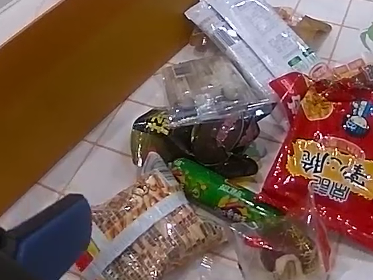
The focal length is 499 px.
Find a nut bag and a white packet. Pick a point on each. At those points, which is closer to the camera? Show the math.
Nut bag: pixel (148, 233), depth ~ 26.5 cm
White packet: pixel (254, 27), depth ~ 40.1 cm
Comparison: 26.5 < 40.1
Closer: nut bag
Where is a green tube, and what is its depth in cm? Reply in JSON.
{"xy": [224, 193], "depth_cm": 30.3}
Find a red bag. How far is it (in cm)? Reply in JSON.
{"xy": [344, 166], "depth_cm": 31.1}
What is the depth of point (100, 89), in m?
0.360
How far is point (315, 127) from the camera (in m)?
0.328
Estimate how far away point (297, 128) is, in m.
0.325
